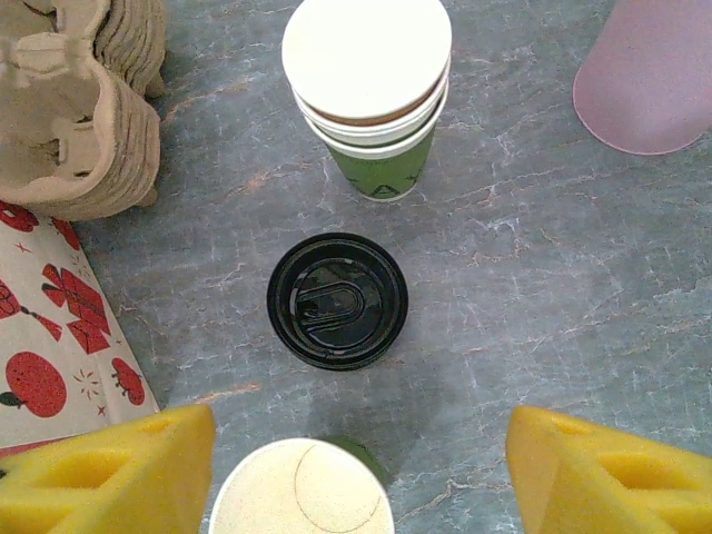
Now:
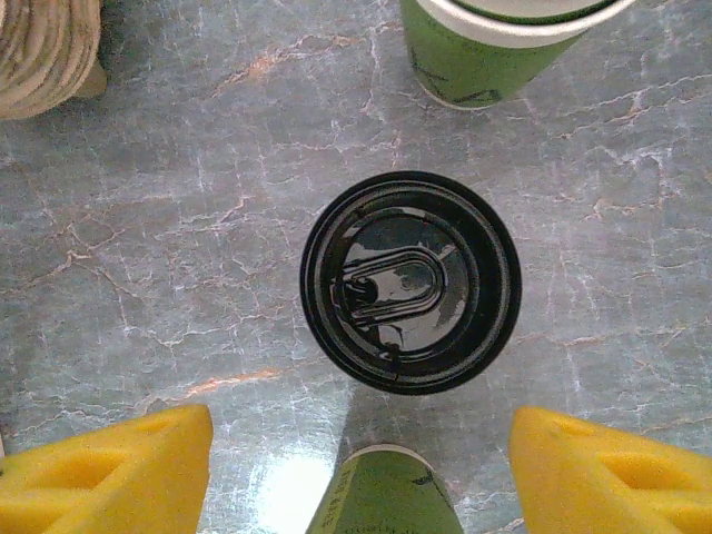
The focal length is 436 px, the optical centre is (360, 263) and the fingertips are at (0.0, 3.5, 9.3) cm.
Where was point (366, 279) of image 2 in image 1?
[312, 302]
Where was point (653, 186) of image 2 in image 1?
[510, 242]
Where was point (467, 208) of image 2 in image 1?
[374, 254]
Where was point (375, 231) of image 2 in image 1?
[318, 273]
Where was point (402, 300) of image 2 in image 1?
[335, 314]
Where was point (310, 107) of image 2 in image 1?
[285, 205]
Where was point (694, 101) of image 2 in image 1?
[528, 189]
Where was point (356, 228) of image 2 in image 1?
[306, 273]
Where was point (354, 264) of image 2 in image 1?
[304, 293]
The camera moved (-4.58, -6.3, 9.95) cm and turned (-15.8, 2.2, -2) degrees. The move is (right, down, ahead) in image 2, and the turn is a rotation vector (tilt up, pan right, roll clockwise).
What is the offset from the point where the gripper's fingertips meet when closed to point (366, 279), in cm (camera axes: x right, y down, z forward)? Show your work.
In image 1: (312, 302)
Lens distortion: small
Without the rotation = (312, 302) rotated by (15.8, -2.2, 2) degrees = (295, 179)
Shift in y = 179 - 279 = -100 px
Pixels from centre = 179 - 263 = -84 px
Depth = (focal length * move down - pixels from centre * move ahead) / shift = (436 * (-6.3) - (-84) * 9.95) / (-100) = (-2746.8 - (-835.8)) / (-100) = -1911 / (-100) = 19.1 cm
Right of the camera = (x - centre x) * depth / focal length = (366 - 360) * 19.1 / 436 = 0.3 cm
Down from the camera = (y - centre y) * depth / focal length = (279 - 263) * 19.1 / 436 = 0.7 cm
From the fingertips = (right, down, depth) - fingertips = (0.3, 0.7, 19.1) - (0.0, 3.5, 9.3) = (0.3, -2.8, 9.8) cm
Between the fingers? no
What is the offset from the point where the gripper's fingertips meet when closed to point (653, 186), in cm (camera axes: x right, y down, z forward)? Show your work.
In image 1: (510, 242)
Lens distortion: small
Without the rotation = (510, 242) rotated by (15.8, -2.2, 2) degrees = (501, 123)
Shift in x = 501 - 653 = -152 px
Pixels from centre = 501 - 360 = 141 px
Depth = (focal length * move right - pixels from centre * move ahead) / shift = (436 * (-4.58) - 141 * 9.95) / (-152) = (-1996.88 - 1402.95) / (-152) = -3399.83 / (-152) = 22.4 cm
Right of the camera ~ 15.2 cm
Down from the camera ~ -4.0 cm
From the fingertips = (right, down, depth) - fingertips = (15.2, -4.0, 22.4) - (0.0, 3.5, 9.3) = (15.2, -7.5, 13.1) cm
Between the fingers? no
